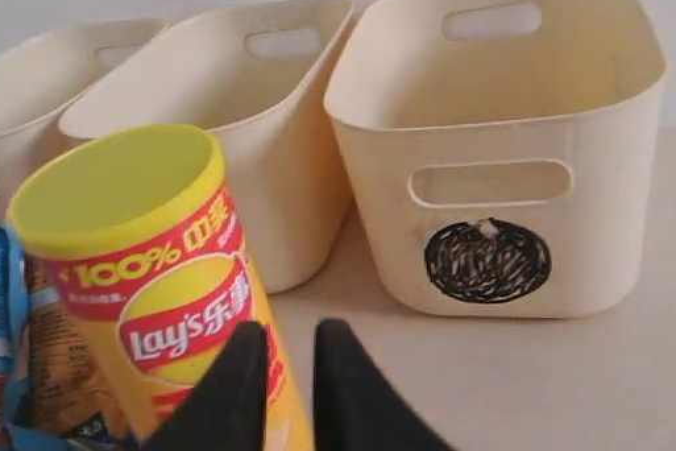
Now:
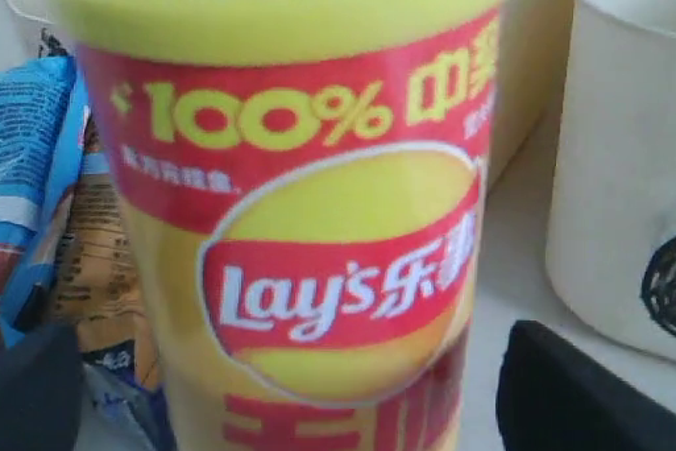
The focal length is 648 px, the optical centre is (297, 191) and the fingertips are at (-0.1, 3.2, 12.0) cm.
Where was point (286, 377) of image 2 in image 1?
[176, 377]
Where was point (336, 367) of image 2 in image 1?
[197, 364]
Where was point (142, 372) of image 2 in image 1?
[113, 428]
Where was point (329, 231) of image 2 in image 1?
[170, 304]
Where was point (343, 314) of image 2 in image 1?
[191, 338]
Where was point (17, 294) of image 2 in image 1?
[11, 403]
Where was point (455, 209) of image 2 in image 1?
[228, 277]
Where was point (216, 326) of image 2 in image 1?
[134, 362]
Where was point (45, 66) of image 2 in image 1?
out of view
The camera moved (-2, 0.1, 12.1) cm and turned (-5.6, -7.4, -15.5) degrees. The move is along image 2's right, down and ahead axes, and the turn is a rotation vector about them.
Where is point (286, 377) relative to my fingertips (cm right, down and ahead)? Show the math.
Same point in image 1: (176, 377)
Lens distortion: small
Corrected for the turn = (176, 377) rotated by (5.6, 7.4, 15.5) degrees = (227, 282)
Shift in y = 282 − 377 = -95 px
Pixels from centre = 282 − 191 = 91 px
Depth = (focal length × move down − pixels from centre × move ahead) / shift = (648 × 0.1 − 91 × 12.1) / (-95) = (64.8 − 1101.1) / (-95) = -1036.3 / (-95) = 10.9 cm
Right of the camera = (x − centre x) × depth / focal length = (286 − 297) × 10.9 / 648 = -0.2 cm
Down from the camera = (y − centre y) × depth / focal length = (377 − 191) × 10.9 / 648 = 3.1 cm
From the fingertips = (right, down, depth) − fingertips = (-0.2, 3.1, 10.9) − (-0.1, 3.2, 12.0) = (-0.1, -0.1, -1.1) cm
Would the fingertips close on that exact spot? yes
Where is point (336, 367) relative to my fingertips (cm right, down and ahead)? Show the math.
Same point in image 1: (197, 364)
Lens distortion: small
Corrected for the turn = (197, 364) rotated by (5.6, 7.4, 15.5) degrees = (249, 276)
Shift in y = 276 − 367 = -91 px
Pixels from centre = 276 − 191 = 85 px
Depth = (focal length × move down − pixels from centre × move ahead) / shift = (648 × 0.1 − 85 × 12.1) / (-91) = (64.8 − 1028.5) / (-91) = -963.7 / (-91) = 10.6 cm
Right of the camera = (x − centre x) × depth / focal length = (336 − 297) × 10.6 / 648 = 0.6 cm
Down from the camera = (y − centre y) × depth / focal length = (367 − 191) × 10.6 / 648 = 2.9 cm
From the fingertips = (right, down, depth) − fingertips = (0.6, 2.9, 10.6) − (-0.1, 3.2, 12.0) = (0.7, -0.3, -1.4) cm
Would the fingertips close on that exact spot? yes
